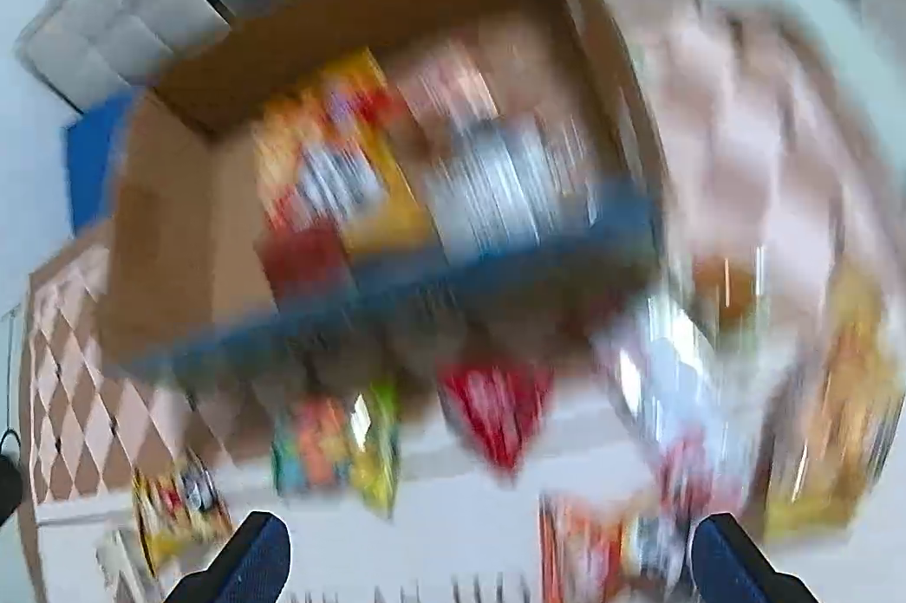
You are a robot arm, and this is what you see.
the open cardboard box at (181, 233)/the red triangular packet at (498, 406) closer to camera ... The red triangular packet
the green candy bag at (337, 450)/the orange panda packet at (584, 571) closer to camera ... The orange panda packet
measured distance the orange panda packet at (584, 571) to the red triangular packet at (498, 406) ... 98 mm
3D dist the green candy bag at (337, 450) to the open cardboard box at (181, 233) ... 215 mm
the red triangular packet at (498, 406) grasp width ... 59 mm
